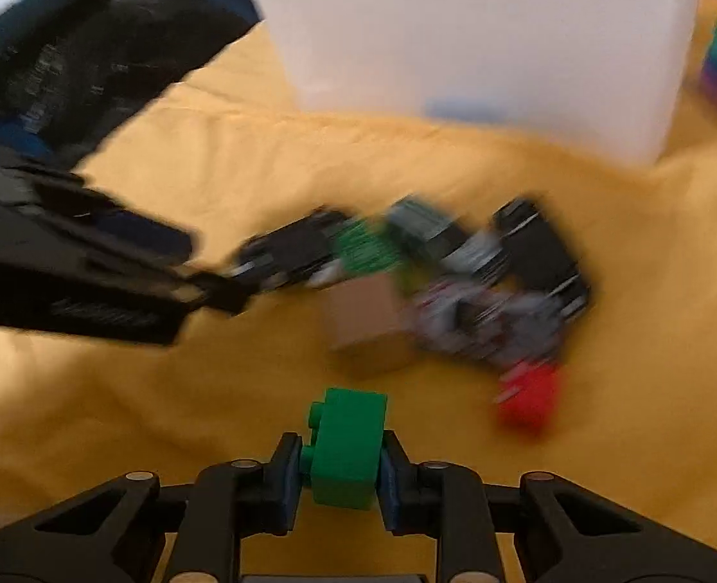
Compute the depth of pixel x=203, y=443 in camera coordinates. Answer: 18.2cm
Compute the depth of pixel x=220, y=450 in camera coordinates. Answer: 17.9cm
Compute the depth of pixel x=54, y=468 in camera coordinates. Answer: 18.6cm
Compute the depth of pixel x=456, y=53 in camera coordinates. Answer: 23.3cm
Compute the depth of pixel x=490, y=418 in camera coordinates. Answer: 17.0cm
